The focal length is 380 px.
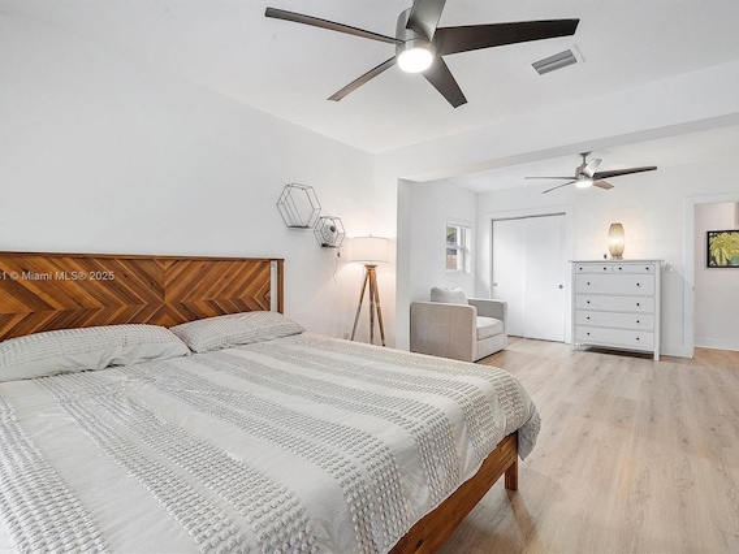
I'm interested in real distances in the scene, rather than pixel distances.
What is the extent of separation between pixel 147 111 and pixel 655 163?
215 inches

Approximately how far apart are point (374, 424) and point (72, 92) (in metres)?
2.56

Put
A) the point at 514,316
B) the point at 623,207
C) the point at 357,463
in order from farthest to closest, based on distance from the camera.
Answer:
the point at 514,316, the point at 623,207, the point at 357,463

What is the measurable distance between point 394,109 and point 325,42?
1.01m

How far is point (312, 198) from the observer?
11.9 feet

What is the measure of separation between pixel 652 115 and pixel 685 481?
7.70 ft

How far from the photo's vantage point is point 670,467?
219cm

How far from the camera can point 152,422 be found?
1258mm

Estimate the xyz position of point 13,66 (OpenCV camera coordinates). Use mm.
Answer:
(-1931, -1139, 2025)

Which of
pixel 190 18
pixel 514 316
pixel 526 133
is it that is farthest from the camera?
pixel 514 316

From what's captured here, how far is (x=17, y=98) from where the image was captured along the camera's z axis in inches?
79.9

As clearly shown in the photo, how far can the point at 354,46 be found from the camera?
89.5 inches

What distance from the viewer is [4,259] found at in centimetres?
197

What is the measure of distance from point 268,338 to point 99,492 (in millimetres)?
1840

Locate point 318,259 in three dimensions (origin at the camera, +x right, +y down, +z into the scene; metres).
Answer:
(-0.50, -0.17, 3.68)

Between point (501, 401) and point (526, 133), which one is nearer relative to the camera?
point (501, 401)

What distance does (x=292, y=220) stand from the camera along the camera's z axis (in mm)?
3426

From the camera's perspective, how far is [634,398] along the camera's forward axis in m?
3.31

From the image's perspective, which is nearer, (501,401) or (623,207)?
(501,401)

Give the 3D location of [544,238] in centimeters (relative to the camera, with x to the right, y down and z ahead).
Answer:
(269, -59, 586)

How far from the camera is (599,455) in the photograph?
7.62 feet

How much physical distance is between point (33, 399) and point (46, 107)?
169cm

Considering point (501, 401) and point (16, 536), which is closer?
point (16, 536)
